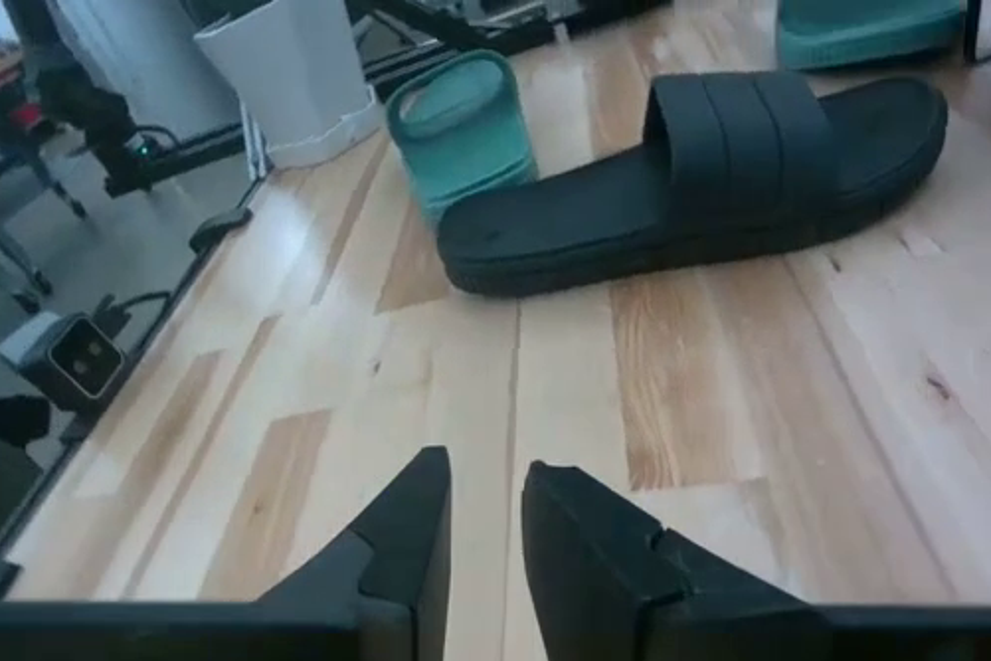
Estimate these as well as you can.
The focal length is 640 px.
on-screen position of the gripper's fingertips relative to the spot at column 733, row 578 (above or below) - above
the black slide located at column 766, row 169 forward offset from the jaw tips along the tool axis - 18.5 centimeters
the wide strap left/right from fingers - right by 12.6 centimeters
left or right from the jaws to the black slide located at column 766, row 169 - right
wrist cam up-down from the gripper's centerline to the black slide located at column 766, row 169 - up by 3.6 centimeters
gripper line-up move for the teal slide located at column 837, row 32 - right by 23.3 centimeters; up by 10.3 centimeters
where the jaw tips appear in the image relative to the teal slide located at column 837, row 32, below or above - below
